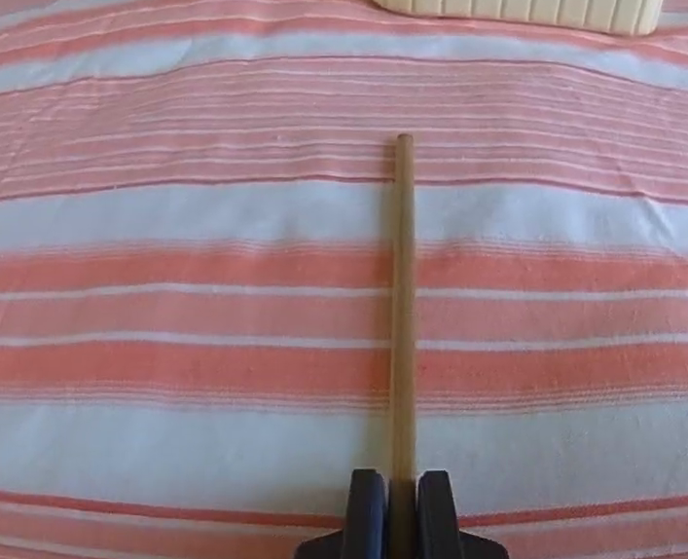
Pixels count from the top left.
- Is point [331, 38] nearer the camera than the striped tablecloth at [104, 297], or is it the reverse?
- the striped tablecloth at [104, 297]
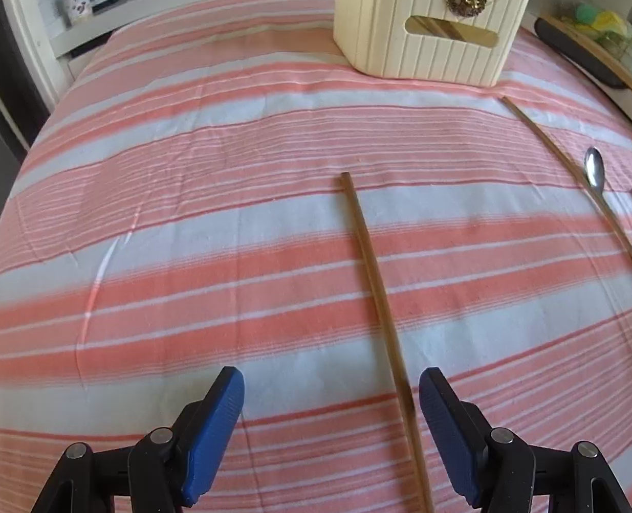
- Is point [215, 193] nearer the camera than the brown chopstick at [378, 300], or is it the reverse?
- the brown chopstick at [378, 300]
